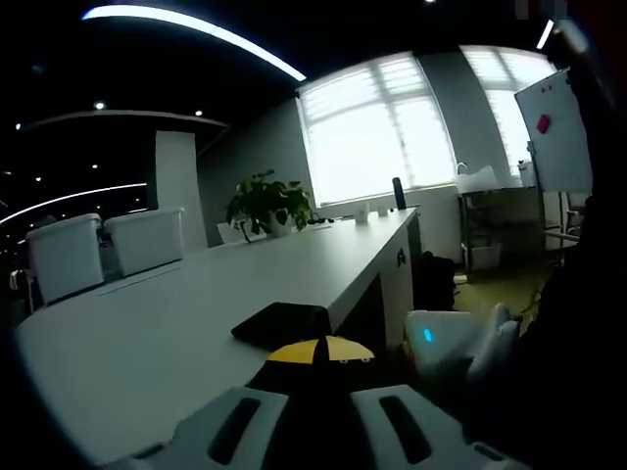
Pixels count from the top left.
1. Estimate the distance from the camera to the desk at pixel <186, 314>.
0.6 feet.
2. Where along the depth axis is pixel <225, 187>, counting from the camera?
10.9 feet.
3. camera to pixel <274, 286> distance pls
0.7 feet.
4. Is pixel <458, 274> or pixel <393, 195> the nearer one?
Pixel <458, 274>.
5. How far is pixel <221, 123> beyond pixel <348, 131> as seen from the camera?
1.9 feet.
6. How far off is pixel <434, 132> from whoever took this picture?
5.8 feet.
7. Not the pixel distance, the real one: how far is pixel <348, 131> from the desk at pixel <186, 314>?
8.2 feet.
